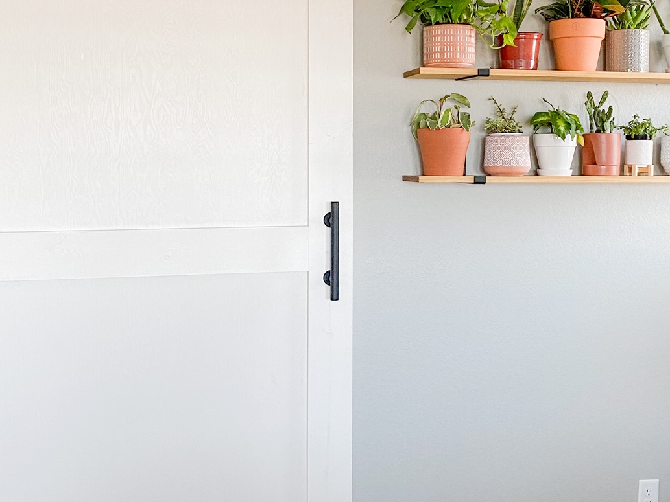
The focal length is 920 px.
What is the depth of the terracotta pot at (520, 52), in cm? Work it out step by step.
Opposite edges: (499, 49), (539, 49)
Real span ≈ 11.0 cm
Apparent span = 539 - 499 = 40 px
Depth = focal length · real span / apparent span = 920 · 11.0 / 40 = 253.0 cm
